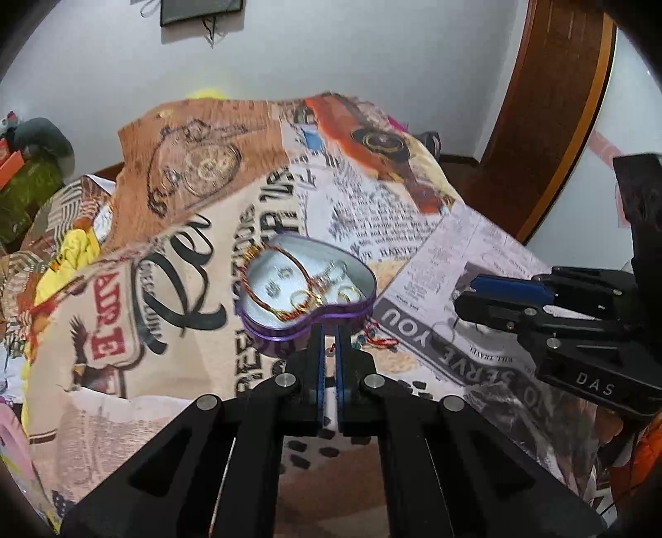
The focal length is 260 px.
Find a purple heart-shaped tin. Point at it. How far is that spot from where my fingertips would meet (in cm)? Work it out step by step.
Where the fingertips would meet: pixel (331, 332), depth ≈ 13.1 cm
Purple heart-shaped tin: pixel (290, 327), depth ≈ 15.4 cm
Ahead = object depth - fingertip depth = 15.4 - 13.1 = 2.3 cm
Right of the fingertips ≈ -2.6 cm
Down from the fingertips ≈ 0.3 cm
Total distance = sqrt(ahead^2 + right^2 + down^2) = sqrt(2.3^2 + (-2.6)^2 + 0.3^2) = 3.5 cm
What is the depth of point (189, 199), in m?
0.41
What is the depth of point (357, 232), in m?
0.27
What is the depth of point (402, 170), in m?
0.56
